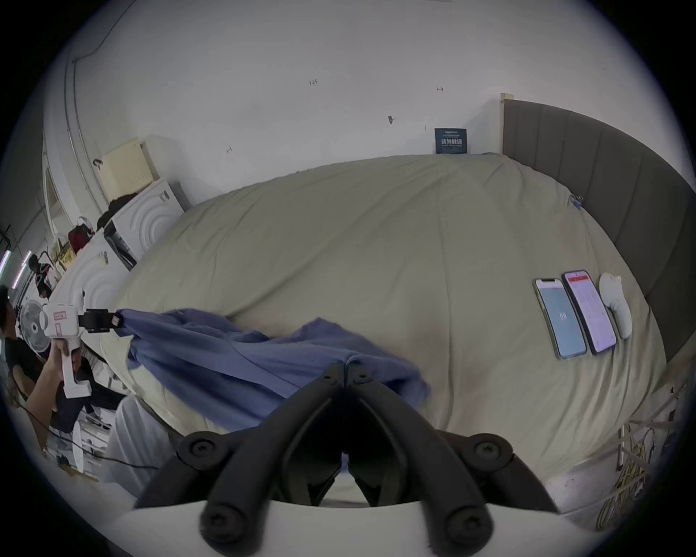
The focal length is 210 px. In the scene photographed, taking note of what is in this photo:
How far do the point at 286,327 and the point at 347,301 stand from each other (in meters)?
0.11

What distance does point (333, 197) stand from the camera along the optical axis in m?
0.60

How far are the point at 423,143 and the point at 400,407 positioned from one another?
3.846 feet

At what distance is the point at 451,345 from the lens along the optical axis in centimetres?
23.5

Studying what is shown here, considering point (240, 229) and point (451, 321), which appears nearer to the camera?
point (451, 321)

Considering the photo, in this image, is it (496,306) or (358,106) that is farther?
(358,106)

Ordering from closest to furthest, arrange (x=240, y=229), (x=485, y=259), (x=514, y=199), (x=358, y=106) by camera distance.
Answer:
(x=485, y=259) < (x=514, y=199) < (x=240, y=229) < (x=358, y=106)

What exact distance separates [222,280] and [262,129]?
3.274 ft

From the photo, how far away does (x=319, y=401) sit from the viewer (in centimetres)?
7.2

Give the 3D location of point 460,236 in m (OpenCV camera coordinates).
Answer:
(0.221, -0.083, 0.363)

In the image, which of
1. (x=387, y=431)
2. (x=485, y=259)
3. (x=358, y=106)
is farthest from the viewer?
(x=358, y=106)

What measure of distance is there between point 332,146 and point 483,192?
0.83 metres

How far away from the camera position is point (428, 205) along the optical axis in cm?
46.1

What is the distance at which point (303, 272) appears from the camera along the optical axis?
384mm

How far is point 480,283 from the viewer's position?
11.22 inches

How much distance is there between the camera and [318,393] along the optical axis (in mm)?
76

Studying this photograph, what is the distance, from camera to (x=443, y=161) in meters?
0.68

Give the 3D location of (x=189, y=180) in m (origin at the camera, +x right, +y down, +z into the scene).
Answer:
(-1.231, -0.762, 1.170)

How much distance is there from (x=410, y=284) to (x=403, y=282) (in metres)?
0.01

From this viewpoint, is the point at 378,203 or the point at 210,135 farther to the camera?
the point at 210,135

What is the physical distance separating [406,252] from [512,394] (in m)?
0.28

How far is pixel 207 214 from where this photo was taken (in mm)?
888

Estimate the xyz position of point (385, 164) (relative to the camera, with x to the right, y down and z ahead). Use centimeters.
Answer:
(15.3, -47.0, 76.0)
